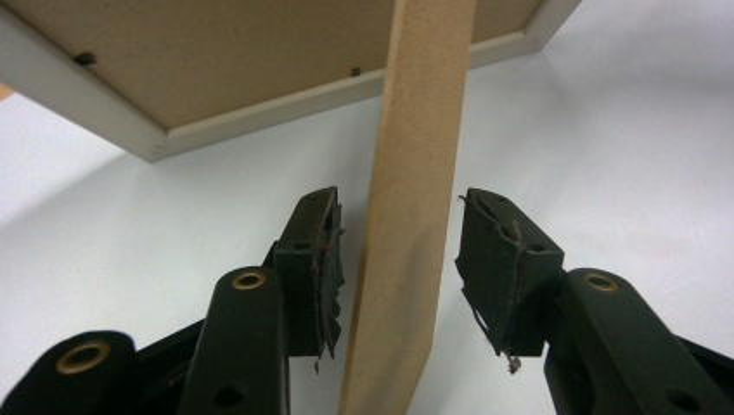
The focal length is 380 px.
The estimated depth of the brown fibreboard strut near (416,173) from the camera is 9.6cm.
From the viewpoint of this photo, the surface at (682,104) is 20.6cm away.
The surface at (324,320) sits 8.0cm from the camera.
In the depth comparison of the surface at (44,38) and the surface at (722,211), the closer one is the surface at (44,38).
